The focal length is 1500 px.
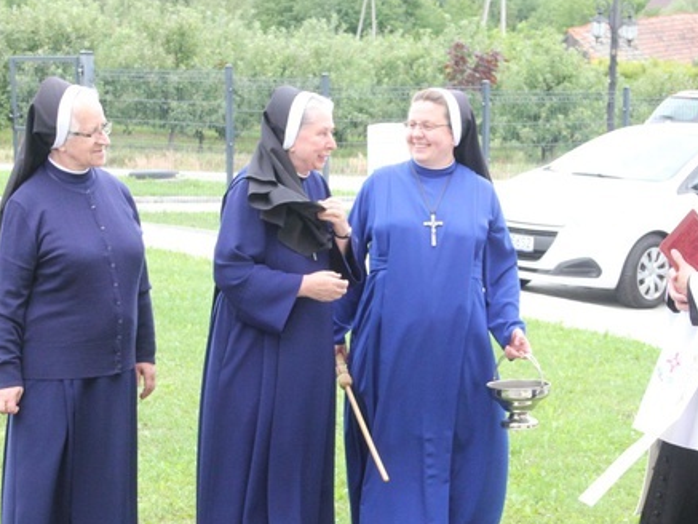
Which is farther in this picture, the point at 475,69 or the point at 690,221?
the point at 475,69

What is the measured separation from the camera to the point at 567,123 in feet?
81.0

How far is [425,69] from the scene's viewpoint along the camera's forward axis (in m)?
35.0

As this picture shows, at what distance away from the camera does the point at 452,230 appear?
6.03m

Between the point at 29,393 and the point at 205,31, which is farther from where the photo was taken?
the point at 205,31

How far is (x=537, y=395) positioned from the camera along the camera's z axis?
5.83m

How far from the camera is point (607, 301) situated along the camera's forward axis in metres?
14.6

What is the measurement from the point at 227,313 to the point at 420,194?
3.05ft

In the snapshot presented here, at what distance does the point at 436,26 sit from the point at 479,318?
75248 millimetres

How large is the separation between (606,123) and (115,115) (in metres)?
8.20

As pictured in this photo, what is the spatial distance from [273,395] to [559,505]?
6.97 ft

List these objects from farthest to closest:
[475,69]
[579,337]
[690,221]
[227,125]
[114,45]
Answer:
[114,45] > [475,69] > [227,125] > [579,337] > [690,221]

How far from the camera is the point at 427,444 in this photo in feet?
19.7

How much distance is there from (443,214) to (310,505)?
127 centimetres

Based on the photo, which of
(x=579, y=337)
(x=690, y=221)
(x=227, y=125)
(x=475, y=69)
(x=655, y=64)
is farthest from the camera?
(x=655, y=64)

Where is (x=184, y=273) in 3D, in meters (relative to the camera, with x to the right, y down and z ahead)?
(-1.51, 0.11, 13.92)

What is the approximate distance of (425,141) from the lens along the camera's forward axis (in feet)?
19.8

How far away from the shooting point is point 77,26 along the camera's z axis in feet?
124

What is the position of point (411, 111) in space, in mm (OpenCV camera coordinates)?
(254, -614, 6146)

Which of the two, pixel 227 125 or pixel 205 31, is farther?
pixel 205 31

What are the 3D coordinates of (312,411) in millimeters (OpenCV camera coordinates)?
(-143, 581, 5847)

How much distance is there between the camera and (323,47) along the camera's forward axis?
3608 cm

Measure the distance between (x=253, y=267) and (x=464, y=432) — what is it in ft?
3.72
